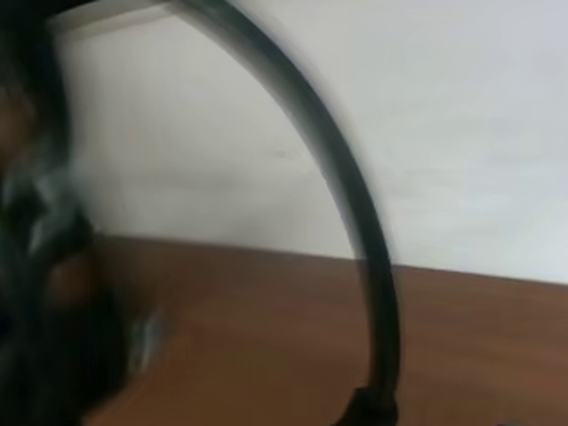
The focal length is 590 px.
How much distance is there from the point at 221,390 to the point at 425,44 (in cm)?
44.1

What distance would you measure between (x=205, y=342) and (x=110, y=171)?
411 millimetres

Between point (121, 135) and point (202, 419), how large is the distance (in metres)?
0.481

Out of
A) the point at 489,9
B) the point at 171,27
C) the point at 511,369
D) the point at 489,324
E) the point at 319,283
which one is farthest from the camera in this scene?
the point at 319,283

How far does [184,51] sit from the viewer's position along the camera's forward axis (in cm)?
73.1

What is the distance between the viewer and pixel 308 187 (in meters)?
0.755

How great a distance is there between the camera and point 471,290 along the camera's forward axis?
66.6 centimetres

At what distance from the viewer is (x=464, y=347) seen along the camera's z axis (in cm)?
60.2

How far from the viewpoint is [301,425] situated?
600mm

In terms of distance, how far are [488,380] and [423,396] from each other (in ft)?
0.212

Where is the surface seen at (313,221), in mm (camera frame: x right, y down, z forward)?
(40, 13, 796)

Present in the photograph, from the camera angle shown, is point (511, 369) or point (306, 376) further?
point (306, 376)

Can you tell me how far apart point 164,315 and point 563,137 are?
58.1 cm

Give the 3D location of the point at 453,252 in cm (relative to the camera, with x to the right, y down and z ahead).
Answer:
(19.9, 4.7, 68.3)

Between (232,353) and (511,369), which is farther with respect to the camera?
(232,353)

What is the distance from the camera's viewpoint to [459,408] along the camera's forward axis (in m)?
0.547

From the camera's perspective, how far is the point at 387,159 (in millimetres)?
652

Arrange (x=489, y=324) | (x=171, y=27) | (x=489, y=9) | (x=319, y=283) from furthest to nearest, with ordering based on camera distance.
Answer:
(x=319, y=283) → (x=171, y=27) → (x=489, y=324) → (x=489, y=9)

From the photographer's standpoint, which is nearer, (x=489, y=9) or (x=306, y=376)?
(x=489, y=9)

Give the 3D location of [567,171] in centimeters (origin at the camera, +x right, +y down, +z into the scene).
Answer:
(26.1, -3.8, 53.8)

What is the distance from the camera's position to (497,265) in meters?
0.656

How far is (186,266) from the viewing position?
3.082ft

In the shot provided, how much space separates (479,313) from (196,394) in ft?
1.125
